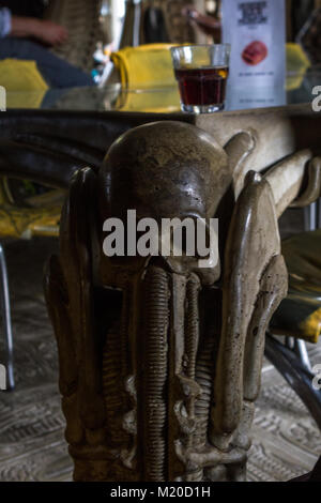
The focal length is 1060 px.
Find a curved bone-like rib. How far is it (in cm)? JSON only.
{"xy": [242, 299], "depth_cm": 129.4}
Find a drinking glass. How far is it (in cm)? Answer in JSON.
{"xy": [201, 76], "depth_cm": 154.7}
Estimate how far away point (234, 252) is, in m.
1.29
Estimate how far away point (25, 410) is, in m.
2.08
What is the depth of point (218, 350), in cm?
130.4
